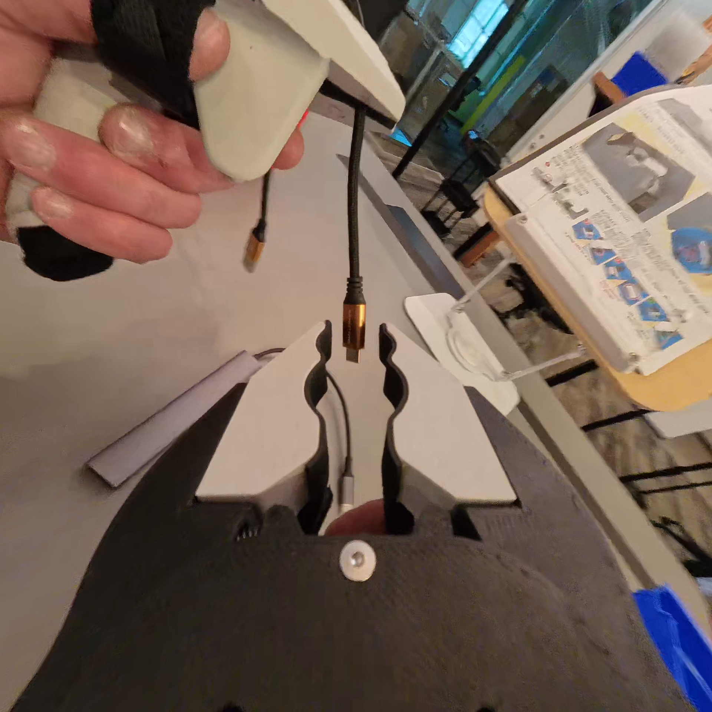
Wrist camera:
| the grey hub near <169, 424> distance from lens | 198 mm. |
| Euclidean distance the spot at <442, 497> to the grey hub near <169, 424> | 196 mm. |
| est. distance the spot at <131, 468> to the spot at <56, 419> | 48 mm. |
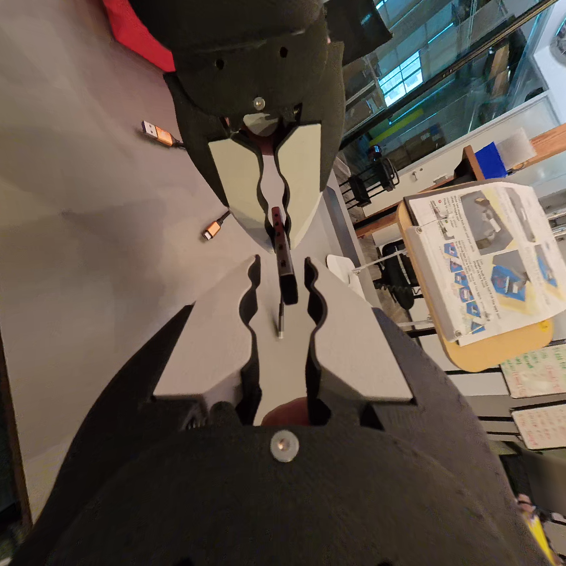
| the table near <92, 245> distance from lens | 177 mm. |
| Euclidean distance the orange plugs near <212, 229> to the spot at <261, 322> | 124 mm. |
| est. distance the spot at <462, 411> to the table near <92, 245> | 229 mm. |
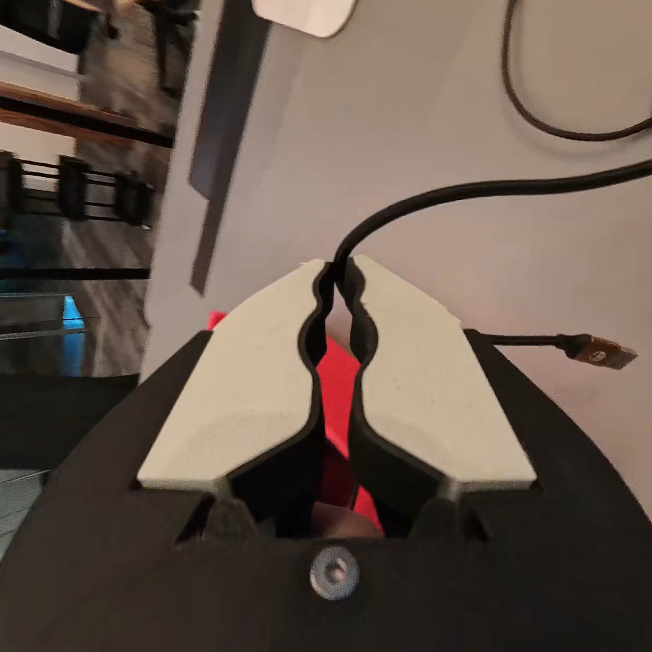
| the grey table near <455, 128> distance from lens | 277 mm. |
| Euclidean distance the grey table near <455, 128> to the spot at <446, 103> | 21 mm. |
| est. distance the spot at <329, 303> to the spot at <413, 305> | 30 mm. |
